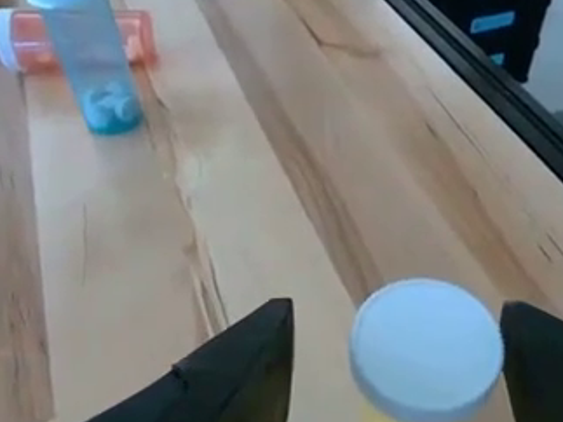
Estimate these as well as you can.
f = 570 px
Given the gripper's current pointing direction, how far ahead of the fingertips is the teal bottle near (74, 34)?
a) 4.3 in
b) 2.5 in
a) 4.3 in
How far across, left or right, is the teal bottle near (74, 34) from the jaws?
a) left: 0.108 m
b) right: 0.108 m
a) left: 0.108 m
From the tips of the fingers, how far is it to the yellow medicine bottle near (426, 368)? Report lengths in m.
0.017 m
